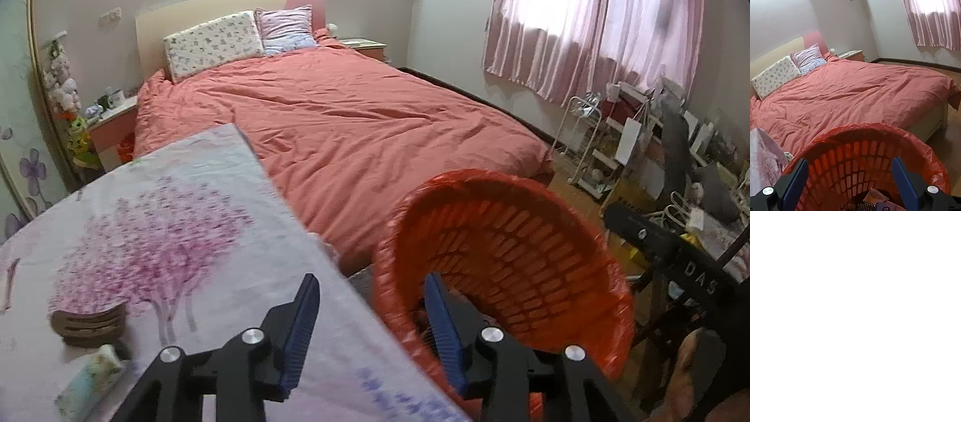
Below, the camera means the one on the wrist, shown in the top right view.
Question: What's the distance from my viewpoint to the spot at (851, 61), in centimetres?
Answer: 184.2 centimetres

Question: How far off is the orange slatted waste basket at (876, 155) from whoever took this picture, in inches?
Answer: 12.5 inches

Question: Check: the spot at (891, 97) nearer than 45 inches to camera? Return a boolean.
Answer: true

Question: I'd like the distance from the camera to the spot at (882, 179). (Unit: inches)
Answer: 13.8 inches

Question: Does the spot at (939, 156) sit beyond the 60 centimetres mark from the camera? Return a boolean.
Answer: true

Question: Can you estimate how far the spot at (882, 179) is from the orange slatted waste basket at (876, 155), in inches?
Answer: 3.5 inches

